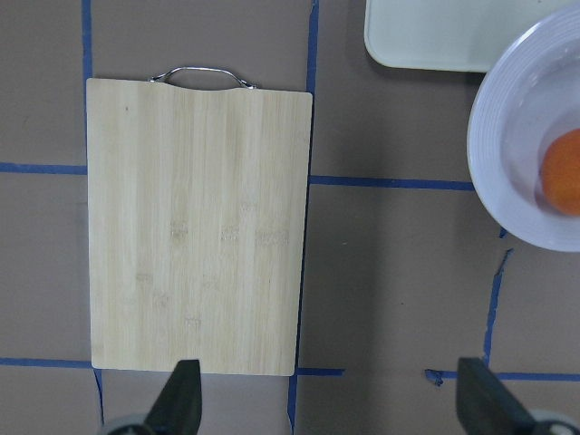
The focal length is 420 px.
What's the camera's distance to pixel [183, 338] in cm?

49.8

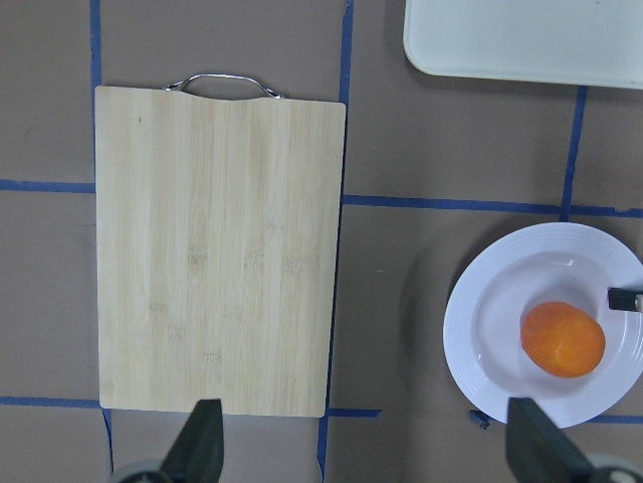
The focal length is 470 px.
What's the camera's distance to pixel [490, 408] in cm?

49.9

